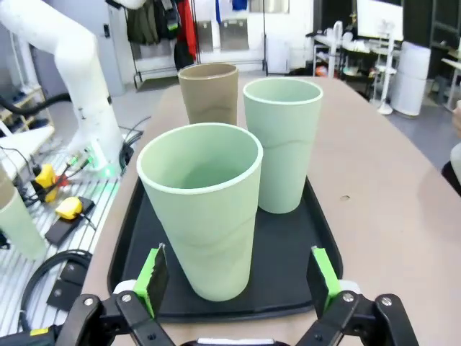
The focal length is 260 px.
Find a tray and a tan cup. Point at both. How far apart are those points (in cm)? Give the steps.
Tray: pixel (276, 292), depth ≈ 25.0 cm
Tan cup: pixel (209, 84), depth ≈ 31.8 cm
Gap in the image plane ≈ 25.0 cm
Depth gap = 31.8 − 25.0 = 6.8 cm
Straight-line distance = √(gap in the image plane² + depth gap²) = √(25.0² + 6.8²) = 25.9 cm
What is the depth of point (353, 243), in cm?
29.4
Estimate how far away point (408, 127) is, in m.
2.27
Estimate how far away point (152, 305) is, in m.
0.11
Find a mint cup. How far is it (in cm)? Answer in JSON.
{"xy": [199, 171], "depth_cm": 22.5}
